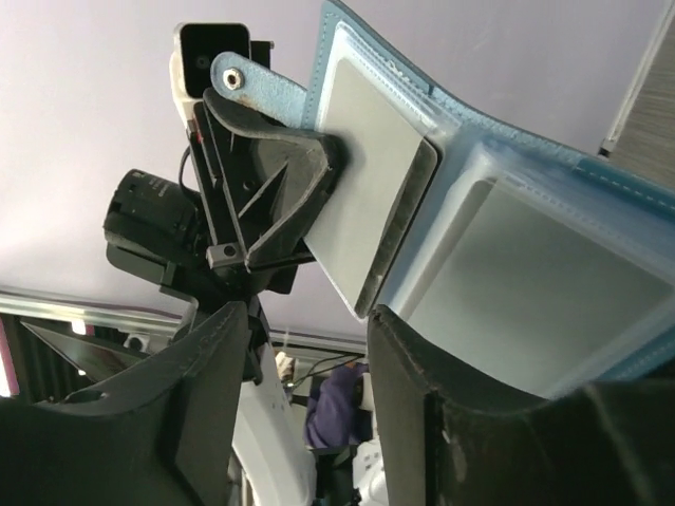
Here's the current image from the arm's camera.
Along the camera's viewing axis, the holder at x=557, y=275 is 13.0 cm out.
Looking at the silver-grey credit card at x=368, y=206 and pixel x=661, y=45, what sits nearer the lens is the silver-grey credit card at x=368, y=206.
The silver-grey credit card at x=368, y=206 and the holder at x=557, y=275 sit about 6.8 cm from each other.
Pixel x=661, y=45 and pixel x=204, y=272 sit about 48.8 cm from each other.
